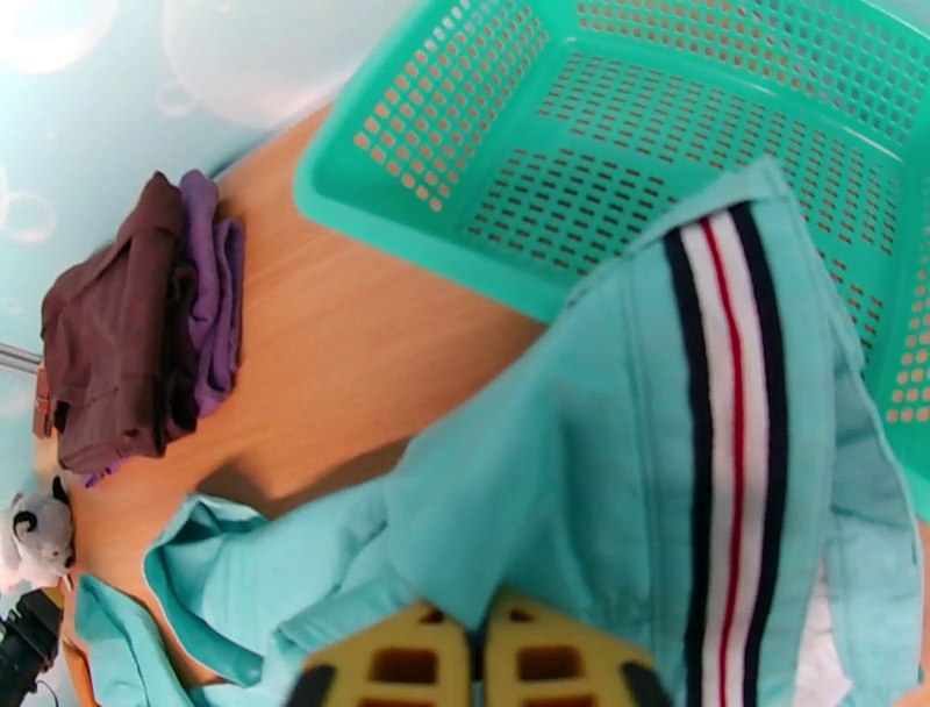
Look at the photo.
**Question:** To tow the cloth seen at (679, 462) further from the centre of the photo, which side of it should the rope be tied to, right or left?
**Answer:** Right

**Question:** Suppose the cloth seen at (679, 462) and a cup placed at the exact middle of the image trade positions. Which way does the cup travel, right or left?
**Answer:** Right

